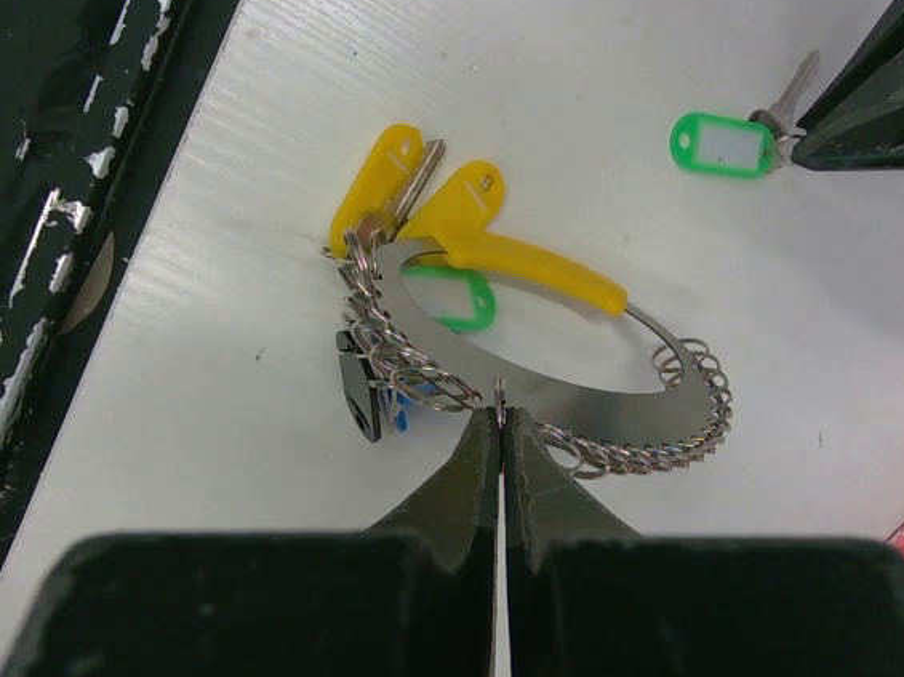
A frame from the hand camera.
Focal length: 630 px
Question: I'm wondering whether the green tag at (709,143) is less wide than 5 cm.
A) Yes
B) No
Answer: A) Yes

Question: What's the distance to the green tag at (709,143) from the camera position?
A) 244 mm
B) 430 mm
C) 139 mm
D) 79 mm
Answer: A) 244 mm

